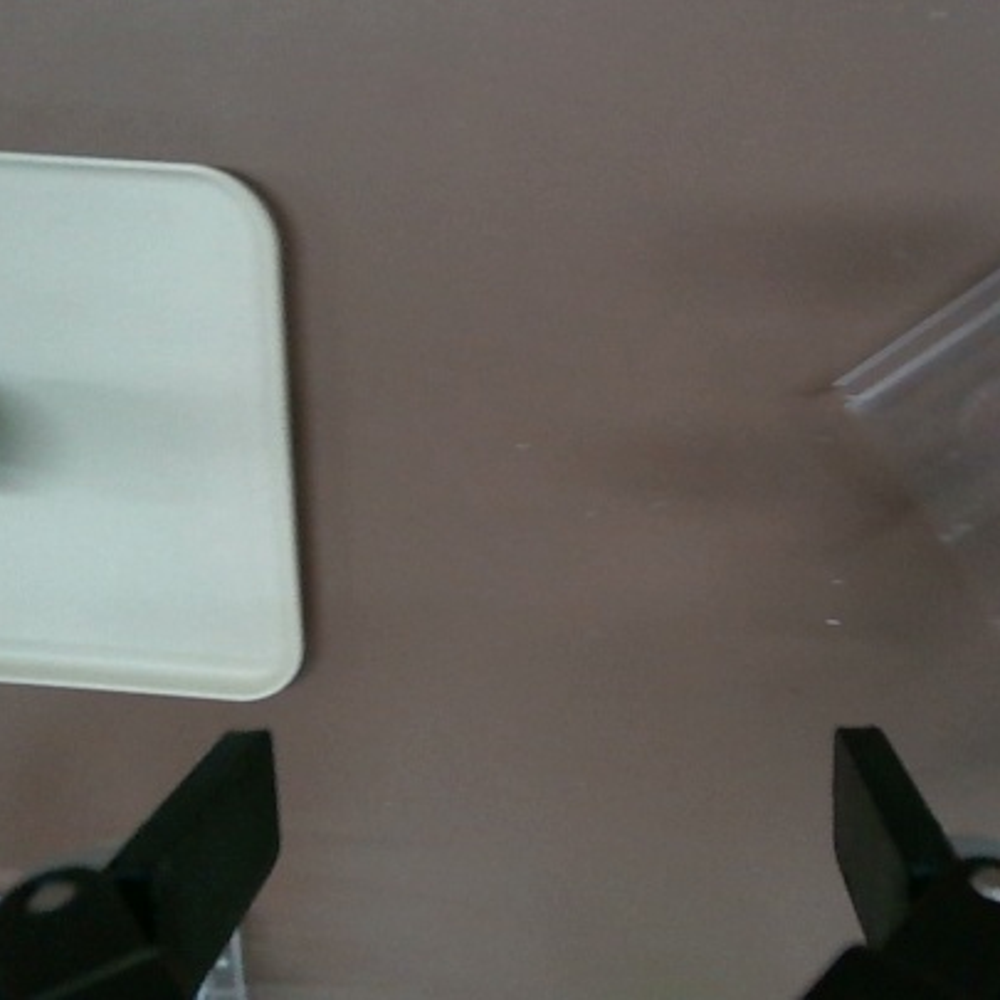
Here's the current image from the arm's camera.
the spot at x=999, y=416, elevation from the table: 0.0 centimetres
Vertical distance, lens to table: 40.7 centimetres
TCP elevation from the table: 27.9 centimetres
